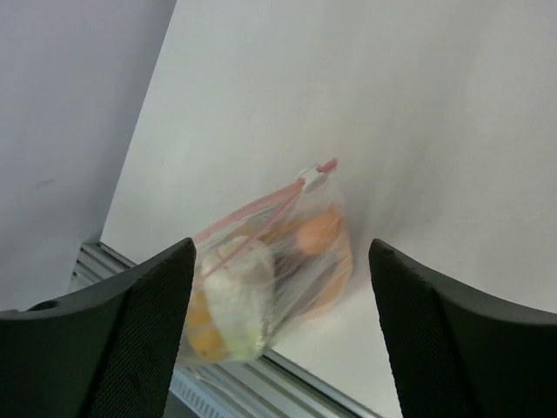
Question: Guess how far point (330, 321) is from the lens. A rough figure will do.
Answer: around 46 cm

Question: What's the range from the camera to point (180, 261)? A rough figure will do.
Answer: around 13 cm

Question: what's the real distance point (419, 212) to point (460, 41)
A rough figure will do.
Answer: around 22 cm

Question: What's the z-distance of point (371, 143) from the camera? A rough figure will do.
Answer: around 46 cm

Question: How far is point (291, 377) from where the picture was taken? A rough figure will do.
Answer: around 47 cm

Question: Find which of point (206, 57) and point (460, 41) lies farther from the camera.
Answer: point (206, 57)

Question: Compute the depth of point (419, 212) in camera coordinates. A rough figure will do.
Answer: around 42 cm

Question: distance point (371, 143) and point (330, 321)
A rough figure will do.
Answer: around 25 cm

